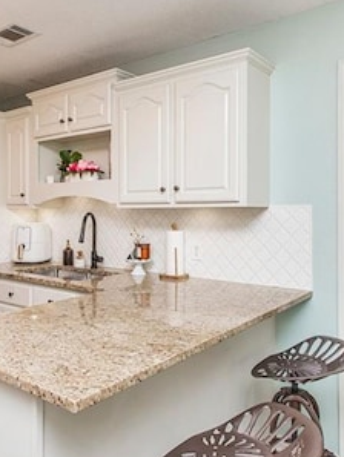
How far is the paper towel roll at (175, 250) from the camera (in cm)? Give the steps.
Opposite edges: (175, 229), (175, 278)
Actual size ≈ 33.3 cm
Size in the image = 278 - 229 = 49 px
Focal length ≈ 440 px
Distance from the camera = focal length · actual size / size in the image = 440 · 33.3 / 49 = 299.0 cm
